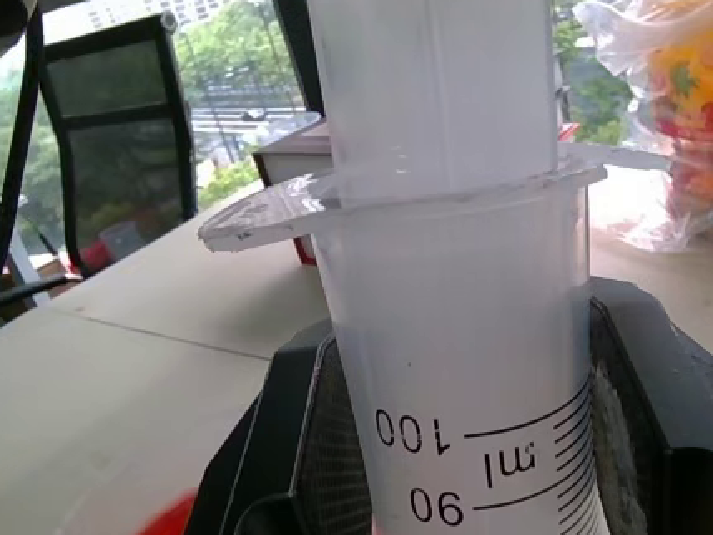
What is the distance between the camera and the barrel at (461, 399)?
7.6 cm
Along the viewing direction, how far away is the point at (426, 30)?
6.8 cm
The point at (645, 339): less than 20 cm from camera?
Yes
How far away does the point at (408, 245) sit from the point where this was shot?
7.2 cm
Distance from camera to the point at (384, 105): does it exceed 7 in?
No
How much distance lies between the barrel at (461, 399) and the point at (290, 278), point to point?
49.5 cm
